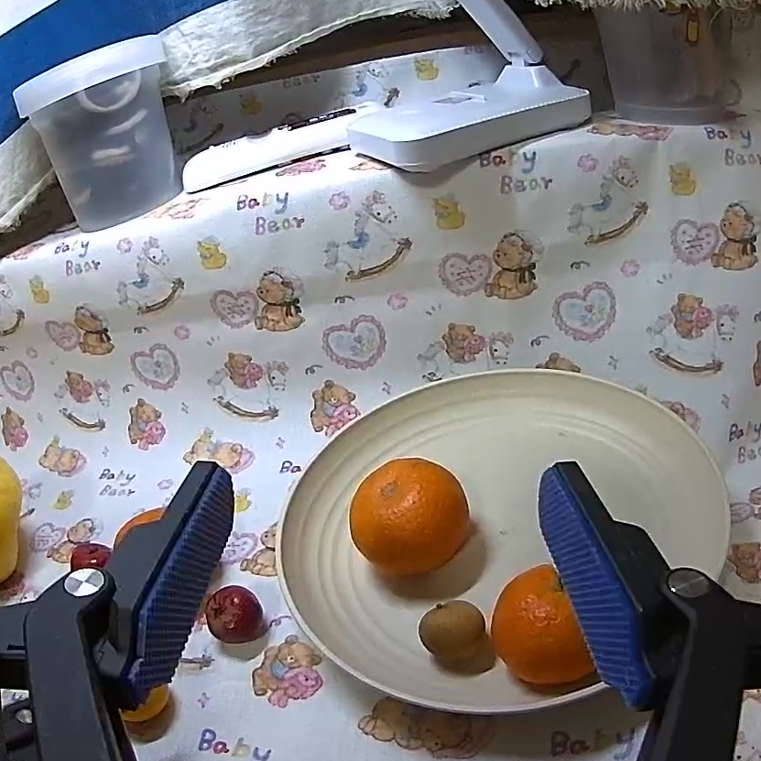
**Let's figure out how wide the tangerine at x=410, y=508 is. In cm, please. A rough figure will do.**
About 5 centimetres across.

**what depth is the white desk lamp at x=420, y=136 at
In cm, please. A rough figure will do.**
I'd say 26 centimetres.

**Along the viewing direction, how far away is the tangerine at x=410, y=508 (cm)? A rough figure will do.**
The depth is 21 centimetres.

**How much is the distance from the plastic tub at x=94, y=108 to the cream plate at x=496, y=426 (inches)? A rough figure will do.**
Around 11 inches.

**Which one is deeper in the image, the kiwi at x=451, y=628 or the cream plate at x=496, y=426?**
My answer is the cream plate.

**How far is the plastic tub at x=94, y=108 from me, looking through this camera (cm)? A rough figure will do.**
Looks like 28 centimetres.

